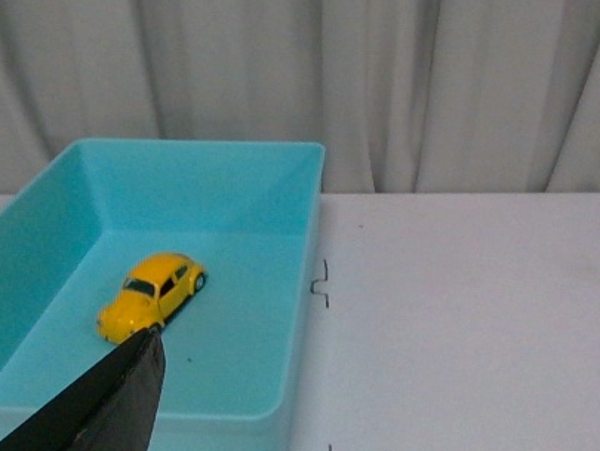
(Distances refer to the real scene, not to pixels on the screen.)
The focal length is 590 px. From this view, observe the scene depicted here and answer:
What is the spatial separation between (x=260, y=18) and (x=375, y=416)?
1.185 feet

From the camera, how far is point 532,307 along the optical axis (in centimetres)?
50.0

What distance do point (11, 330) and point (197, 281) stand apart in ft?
0.47

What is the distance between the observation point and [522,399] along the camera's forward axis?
414mm

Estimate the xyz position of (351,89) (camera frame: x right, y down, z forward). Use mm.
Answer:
(50, -130, 561)

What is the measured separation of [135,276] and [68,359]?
0.08 m

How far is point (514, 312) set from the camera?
0.49 meters

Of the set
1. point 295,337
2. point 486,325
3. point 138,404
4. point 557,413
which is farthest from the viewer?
point 486,325

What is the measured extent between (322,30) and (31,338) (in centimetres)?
35.8

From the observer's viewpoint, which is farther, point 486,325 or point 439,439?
point 486,325

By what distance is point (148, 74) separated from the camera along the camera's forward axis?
0.57 meters

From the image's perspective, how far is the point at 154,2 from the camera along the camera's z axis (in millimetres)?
548

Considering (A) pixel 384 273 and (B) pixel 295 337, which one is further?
(A) pixel 384 273

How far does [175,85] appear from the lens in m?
0.59

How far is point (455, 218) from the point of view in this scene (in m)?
0.63

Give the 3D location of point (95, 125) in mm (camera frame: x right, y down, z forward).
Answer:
(-202, -99, 597)

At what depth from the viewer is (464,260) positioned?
56.4 centimetres

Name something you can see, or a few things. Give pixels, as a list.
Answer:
- teal bin (283,291)
